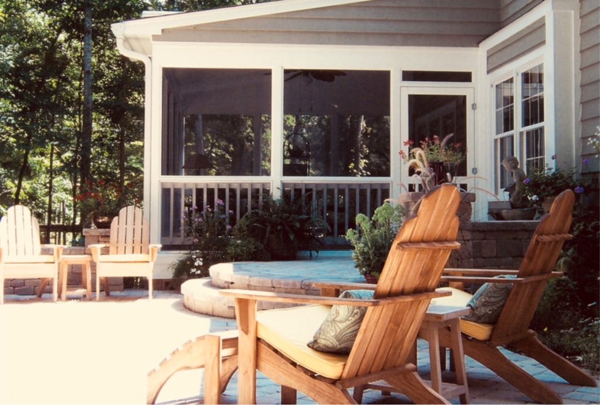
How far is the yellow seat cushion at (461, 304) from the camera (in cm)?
350.4
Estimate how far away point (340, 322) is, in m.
2.658
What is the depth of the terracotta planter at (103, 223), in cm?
862.5
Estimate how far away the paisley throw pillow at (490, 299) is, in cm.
355.1
